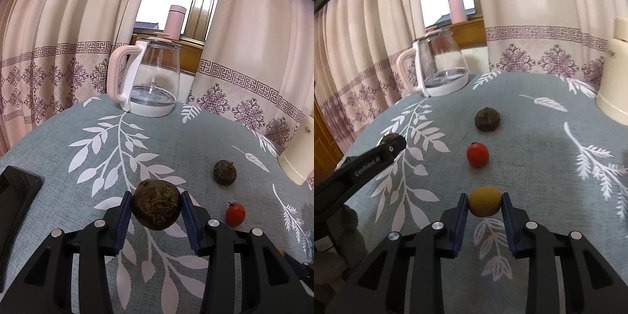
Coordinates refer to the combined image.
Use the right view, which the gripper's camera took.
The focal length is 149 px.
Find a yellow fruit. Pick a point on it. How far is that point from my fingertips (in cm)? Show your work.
Where the fingertips would meet: at (485, 200), depth ≈ 12.9 cm
Yellow fruit: at (484, 201), depth ≈ 10.7 cm
Forward = object depth - fingertip depth = 10.7 - 12.9 = -2.2 cm
Right of the fingertips ≈ -0.1 cm
Down from the fingertips ≈ -0.5 cm
Total distance = √(forward² + right² + down²) = √((-2.2)² + (-0.1)² + (-0.5)²) = 2.3 cm
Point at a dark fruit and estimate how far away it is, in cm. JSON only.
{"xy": [487, 119], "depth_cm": 22.6}
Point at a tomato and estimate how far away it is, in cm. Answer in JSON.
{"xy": [477, 154], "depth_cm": 17.6}
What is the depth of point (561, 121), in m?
0.226
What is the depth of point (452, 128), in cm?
25.5
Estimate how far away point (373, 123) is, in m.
0.327
